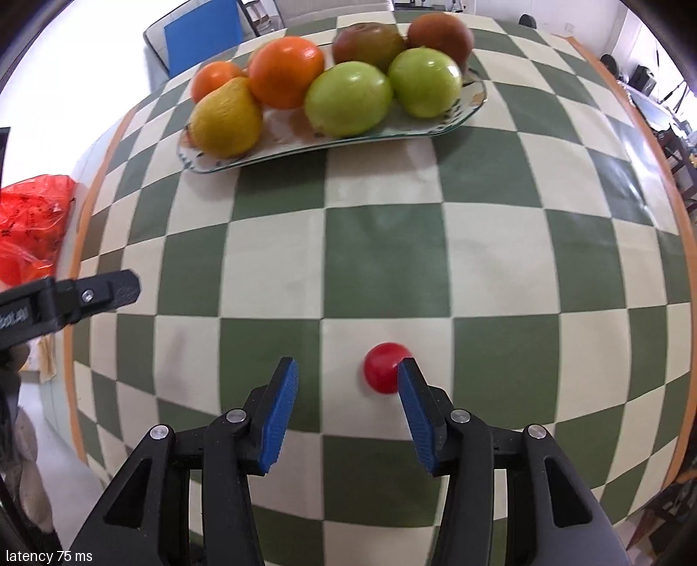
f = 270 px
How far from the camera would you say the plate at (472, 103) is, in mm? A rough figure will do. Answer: Around 143 mm
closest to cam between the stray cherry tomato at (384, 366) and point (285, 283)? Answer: The stray cherry tomato at (384, 366)
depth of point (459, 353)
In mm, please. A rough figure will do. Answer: Around 147 mm
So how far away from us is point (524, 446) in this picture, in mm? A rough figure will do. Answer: Around 58 mm
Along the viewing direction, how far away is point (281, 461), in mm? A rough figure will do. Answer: Around 157 mm
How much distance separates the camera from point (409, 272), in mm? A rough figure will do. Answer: Around 161 mm
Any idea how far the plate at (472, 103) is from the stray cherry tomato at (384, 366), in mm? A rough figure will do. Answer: Around 194 mm
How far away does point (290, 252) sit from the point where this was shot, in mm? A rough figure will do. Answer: Around 178 mm
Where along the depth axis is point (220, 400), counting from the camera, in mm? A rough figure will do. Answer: Around 172 mm
